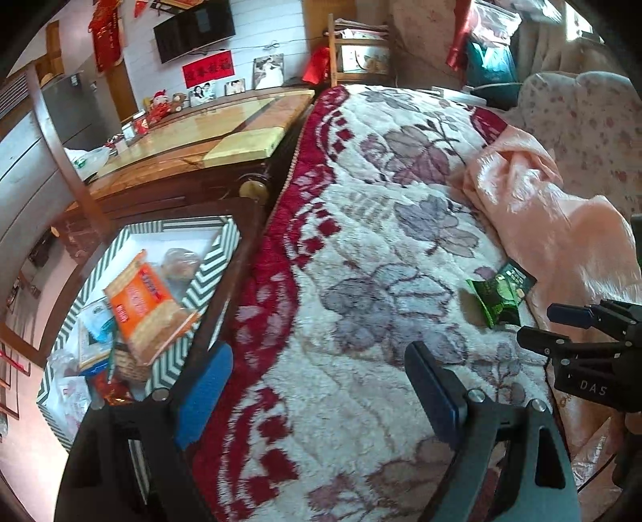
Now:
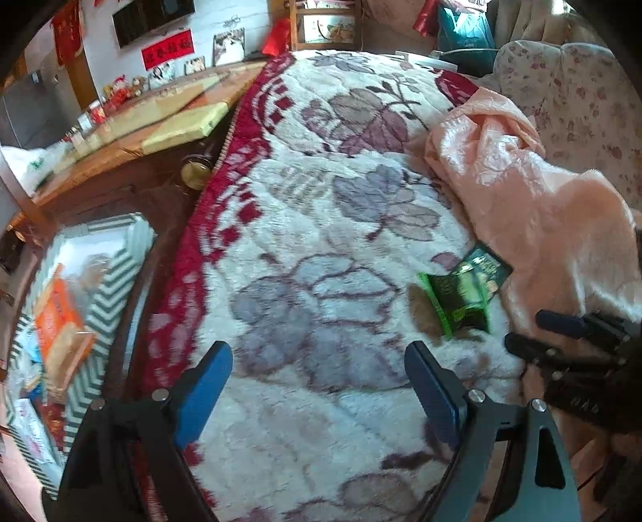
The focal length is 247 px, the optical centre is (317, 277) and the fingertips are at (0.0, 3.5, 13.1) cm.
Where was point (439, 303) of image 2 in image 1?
[483, 302]
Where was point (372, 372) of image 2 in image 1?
[439, 350]
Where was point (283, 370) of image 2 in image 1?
[372, 348]
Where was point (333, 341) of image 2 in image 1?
[409, 326]
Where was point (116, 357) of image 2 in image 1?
[200, 342]
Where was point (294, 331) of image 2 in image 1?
[380, 318]
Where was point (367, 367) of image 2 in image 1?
[435, 345]
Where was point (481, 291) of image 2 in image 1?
[513, 294]
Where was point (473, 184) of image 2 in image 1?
[504, 212]
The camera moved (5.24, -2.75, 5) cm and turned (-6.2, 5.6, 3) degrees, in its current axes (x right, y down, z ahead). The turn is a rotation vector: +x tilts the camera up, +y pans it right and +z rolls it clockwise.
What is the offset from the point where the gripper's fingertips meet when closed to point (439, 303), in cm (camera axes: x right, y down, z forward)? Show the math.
In image 1: (483, 302)
Lens distortion: large, but it has little effect on this depth
Without the rotation = (483, 302) rotated by (6.2, -5.6, -3) degrees = (450, 267)
Shift in y = 267 − 303 = -36 px
Pixels from centre = 267 − 277 = -10 px
Depth = (focal length × move down − pixels from centre × move ahead) ÷ shift = (247 × (-2.75) − (-10) × 5) ÷ (-36) = (-679.25 − (-50)) ÷ (-36) = -629.25 ÷ (-36) = 17.5 cm
Right of the camera ≈ 9.5 cm
Down from the camera ≈ 2.1 cm
Offset = (right, down, depth) − fingertips = (9.5, 2.1, 17.5) − (0.0, 3.5, 13.1) = (9.5, -1.4, 4.4) cm
Between the fingers? no
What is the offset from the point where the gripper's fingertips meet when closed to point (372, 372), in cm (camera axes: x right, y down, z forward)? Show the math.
In image 1: (439, 350)
Lens distortion: large, but it has little effect on this depth
Without the rotation = (439, 350) rotated by (6.2, -5.6, -3) degrees = (411, 314)
Shift in y = 314 − 372 = -58 px
Pixels from centre = 314 − 277 = 37 px
Depth = (focal length × move down − pixels from centre × move ahead) ÷ shift = (247 × (-2.75) − 37 × 5) ÷ (-58) = (-679.25 − 185) ÷ (-58) = -864.25 ÷ (-58) = 14.9 cm
Right of the camera ≈ 3.5 cm
Down from the camera ≈ 6.2 cm
Offset = (right, down, depth) − fingertips = (3.5, 6.2, 14.9) − (0.0, 3.5, 13.1) = (3.5, 2.7, 1.8) cm
Between the fingers? no
